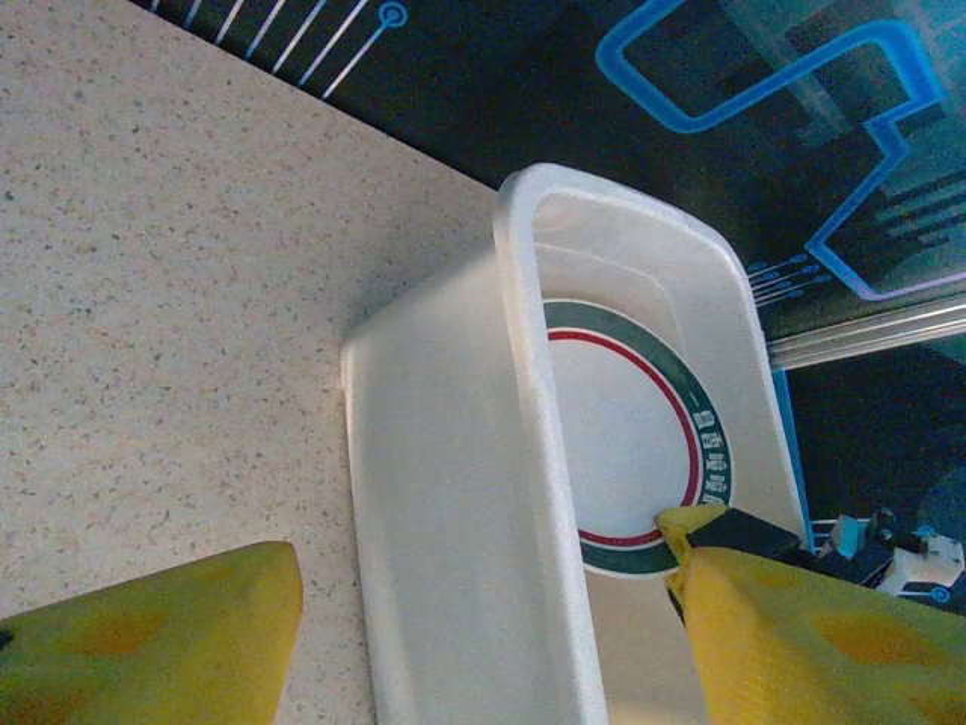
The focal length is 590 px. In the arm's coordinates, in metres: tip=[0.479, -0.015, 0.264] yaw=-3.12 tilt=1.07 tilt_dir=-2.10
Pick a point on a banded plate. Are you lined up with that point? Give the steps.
Banded plate: at (627, 423)
Spot straight below the gripper: (113, 581)
Error right in the picture ≈ 0.231 m
Error up in the picture ≈ 0.094 m
Picture right, in the arm's axes = (cos(yaw), sin(yaw)) = (cos(-3.12), sin(-3.12)) = (-1.000, -0.022)
Picture up, in the arm's axes = (-sin(yaw), cos(yaw)) = (0.022, -1.000)
Move = error right × picture right + error up × picture up = 0.231 × (-1.000, -0.022) + 0.094 × (0.022, -1.000) = (-0.229, -0.099) m
Target = tip + move = (0.479, -0.015) + (-0.229, -0.099) = (0.250, -0.114) m
Distance to move = √((-0.229)² + (-0.099)²) = 0.249 m
Lined up (within 0.02 m)? 0.249 ≥ 0.02, so no
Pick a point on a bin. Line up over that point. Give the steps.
Bin: at (453, 499)
Spot straight below the gripper: (113, 581)
Error right in the picture ≈ 0.108 m
Error up in the picture ≈ 0.038 m
Picture right, in the arm's axes = (cos(yaw), sin(yaw)) = (cos(-3.12), sin(-3.12)) = (-1.000, -0.022)
Picture up, in the arm's axes = (-sin(yaw), cos(yaw)) = (0.022, -1.000)
Move = error right × picture right + error up × picture up = 0.108 × (-1.000, -0.022) + 0.038 × (0.022, -1.000) = (-0.107, -0.040) m
Target = tip + move = (0.479, -0.015) + (-0.107, -0.040) = (0.372, -0.055) m
Distance to move = √((-0.107)² + (-0.040)²) = 0.114 m
Lined up already (within 0.02 m)? 0.114 ≥ 0.02, so no
